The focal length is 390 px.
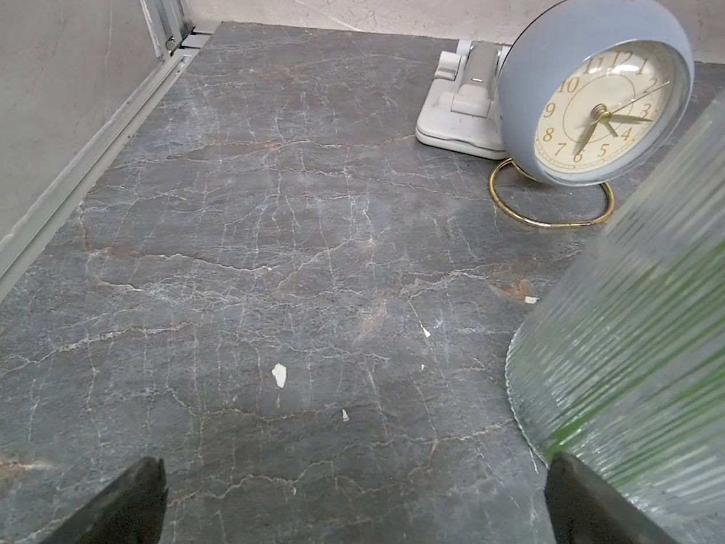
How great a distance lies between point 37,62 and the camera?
11.20 inches

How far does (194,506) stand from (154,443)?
0.099 feet

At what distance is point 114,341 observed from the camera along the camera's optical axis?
183mm

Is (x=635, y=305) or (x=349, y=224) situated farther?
(x=349, y=224)

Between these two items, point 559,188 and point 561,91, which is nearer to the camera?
point 561,91

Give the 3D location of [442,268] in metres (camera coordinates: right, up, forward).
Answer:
(0.044, 0.002, 0.213)

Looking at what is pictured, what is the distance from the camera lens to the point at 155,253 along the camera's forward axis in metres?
0.213

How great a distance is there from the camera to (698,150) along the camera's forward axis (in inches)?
3.72

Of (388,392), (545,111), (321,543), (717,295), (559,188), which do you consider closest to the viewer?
(717,295)

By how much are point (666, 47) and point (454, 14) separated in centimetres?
26.1

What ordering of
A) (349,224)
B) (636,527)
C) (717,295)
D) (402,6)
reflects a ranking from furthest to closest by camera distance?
(402,6)
(349,224)
(717,295)
(636,527)

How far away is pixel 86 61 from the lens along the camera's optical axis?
12.90 inches

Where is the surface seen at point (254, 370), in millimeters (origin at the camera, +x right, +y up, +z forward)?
(-49, -41, 177)

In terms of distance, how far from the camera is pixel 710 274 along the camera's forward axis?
0.306 feet

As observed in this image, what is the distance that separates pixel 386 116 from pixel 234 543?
26.3 centimetres

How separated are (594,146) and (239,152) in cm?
21.8

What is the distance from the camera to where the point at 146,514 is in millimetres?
90

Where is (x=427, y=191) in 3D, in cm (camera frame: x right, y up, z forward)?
(4.1, 4.9, 24.8)

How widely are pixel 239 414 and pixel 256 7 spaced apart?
1.320 ft

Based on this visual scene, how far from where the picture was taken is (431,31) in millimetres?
396

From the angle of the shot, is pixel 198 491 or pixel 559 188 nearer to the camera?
pixel 198 491

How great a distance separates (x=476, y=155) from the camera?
26.8cm

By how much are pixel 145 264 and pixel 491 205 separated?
203 mm
